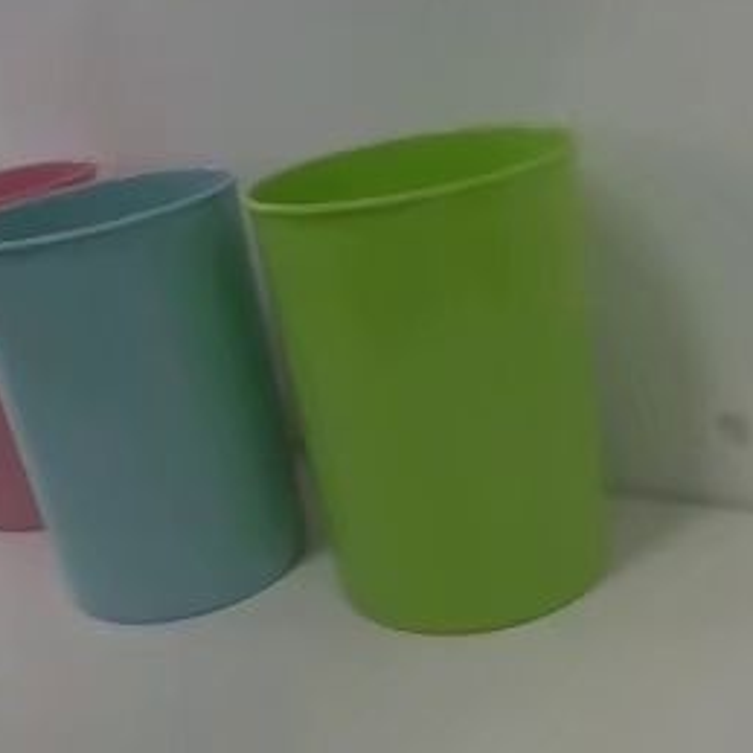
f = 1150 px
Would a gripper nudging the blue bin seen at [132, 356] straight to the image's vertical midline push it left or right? Right
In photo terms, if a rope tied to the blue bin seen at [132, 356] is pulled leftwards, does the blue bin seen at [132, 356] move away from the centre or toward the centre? Away from the centre
